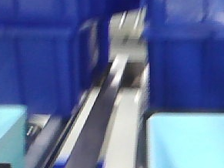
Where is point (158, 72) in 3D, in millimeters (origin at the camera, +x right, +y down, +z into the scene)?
(82, -20, 672)

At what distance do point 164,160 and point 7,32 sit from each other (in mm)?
376

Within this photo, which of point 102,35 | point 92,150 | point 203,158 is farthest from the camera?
point 102,35

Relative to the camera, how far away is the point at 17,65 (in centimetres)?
69.5

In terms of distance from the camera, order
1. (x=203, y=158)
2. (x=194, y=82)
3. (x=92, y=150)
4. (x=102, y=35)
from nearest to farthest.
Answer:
(x=203, y=158) → (x=92, y=150) → (x=194, y=82) → (x=102, y=35)

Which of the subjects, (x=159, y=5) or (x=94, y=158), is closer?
(x=94, y=158)

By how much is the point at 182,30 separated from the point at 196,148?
28.4 centimetres

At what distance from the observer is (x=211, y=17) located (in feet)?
2.13

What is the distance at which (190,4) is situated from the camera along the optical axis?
64.7cm

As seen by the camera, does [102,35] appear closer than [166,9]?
No

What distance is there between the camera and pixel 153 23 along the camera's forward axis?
664mm

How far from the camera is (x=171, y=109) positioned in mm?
688

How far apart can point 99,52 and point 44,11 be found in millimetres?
181

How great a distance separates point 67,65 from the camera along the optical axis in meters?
0.67

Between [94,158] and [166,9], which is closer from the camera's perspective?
[94,158]

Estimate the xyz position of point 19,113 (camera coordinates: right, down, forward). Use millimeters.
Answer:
(-110, 36, 466)

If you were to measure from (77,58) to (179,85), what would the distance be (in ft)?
0.62

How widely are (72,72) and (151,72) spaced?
14.1cm

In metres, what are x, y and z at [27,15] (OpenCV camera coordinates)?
(-0.151, -0.123, 0.695)

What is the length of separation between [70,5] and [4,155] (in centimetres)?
33.5

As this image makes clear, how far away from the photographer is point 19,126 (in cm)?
46.7

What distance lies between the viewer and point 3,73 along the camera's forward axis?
0.70 m

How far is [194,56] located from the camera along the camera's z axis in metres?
0.66
